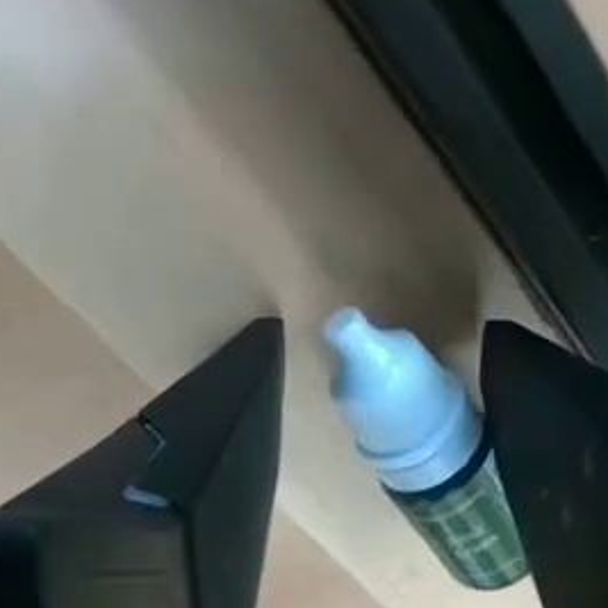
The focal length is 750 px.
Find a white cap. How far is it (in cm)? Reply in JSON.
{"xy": [404, 399], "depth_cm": 10.1}
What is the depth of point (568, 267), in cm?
9.9
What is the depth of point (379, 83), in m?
0.10
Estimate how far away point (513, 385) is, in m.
0.10
